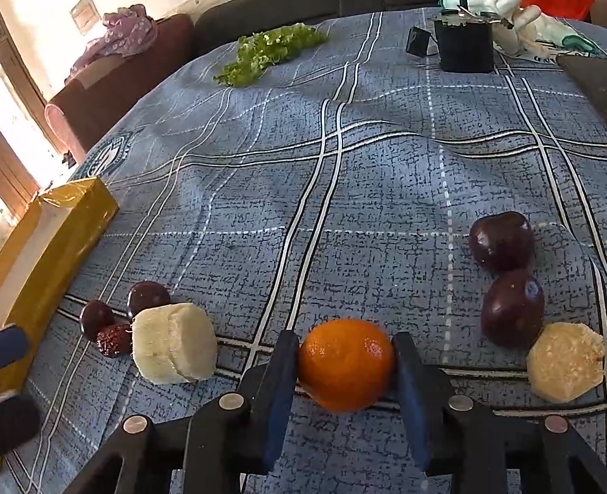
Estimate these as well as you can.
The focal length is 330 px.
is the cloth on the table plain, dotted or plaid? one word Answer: plaid
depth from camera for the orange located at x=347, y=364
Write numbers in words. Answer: Ten centimetres
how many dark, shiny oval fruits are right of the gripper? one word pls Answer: two
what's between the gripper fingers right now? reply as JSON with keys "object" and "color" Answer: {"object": "round citrus fruit", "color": "orange"}
